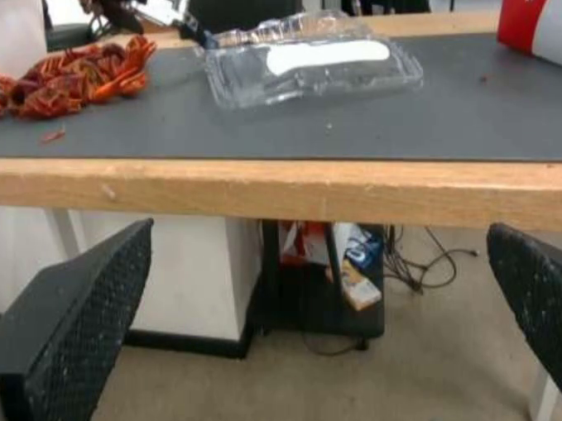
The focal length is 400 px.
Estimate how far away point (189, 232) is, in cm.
115.0
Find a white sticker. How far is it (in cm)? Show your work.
Position in the image: (285, 57)
Edges: (266, 60), (389, 53)
Apparent span = √((389 - 266)² + (60 - 53)²) = 123 px
Physical span ≈ 11.4 cm
Distance from the camera = focal length · physical span / apparent span = 400 · 11.4 / 123 = 37.1 cm
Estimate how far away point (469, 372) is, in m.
1.153
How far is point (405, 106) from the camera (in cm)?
34.6
